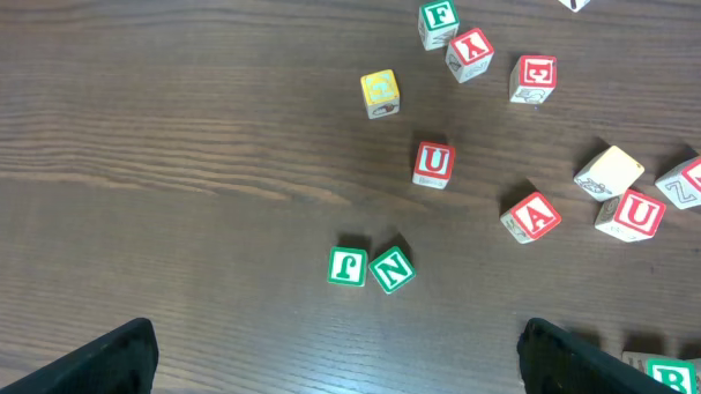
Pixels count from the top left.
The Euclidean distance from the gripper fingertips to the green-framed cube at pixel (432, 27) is thirty-four centimetres.
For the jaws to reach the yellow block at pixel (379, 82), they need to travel four centimetres to the right, two centimetres up and twenty-nine centimetres forward.
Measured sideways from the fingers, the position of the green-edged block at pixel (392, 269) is five centimetres to the right.
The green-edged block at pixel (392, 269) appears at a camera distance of thirty-one centimetres.
